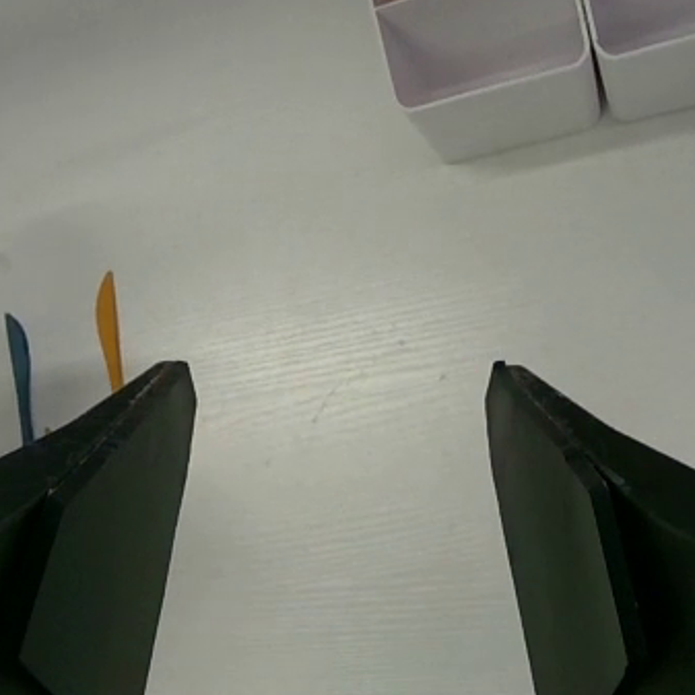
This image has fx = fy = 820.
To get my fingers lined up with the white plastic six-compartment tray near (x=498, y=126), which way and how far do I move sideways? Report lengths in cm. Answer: 8.1 centimeters right
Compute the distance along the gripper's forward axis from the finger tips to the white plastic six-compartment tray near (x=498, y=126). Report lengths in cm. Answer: 24.6 centimeters
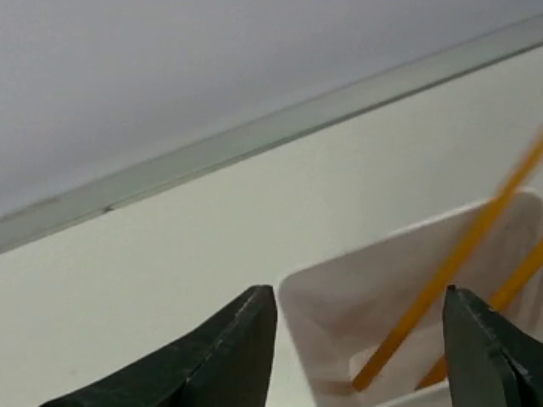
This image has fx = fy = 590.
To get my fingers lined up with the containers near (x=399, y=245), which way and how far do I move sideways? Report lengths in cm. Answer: 1.4 centimeters right
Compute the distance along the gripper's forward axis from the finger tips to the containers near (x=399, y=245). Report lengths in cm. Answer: 4.1 centimeters
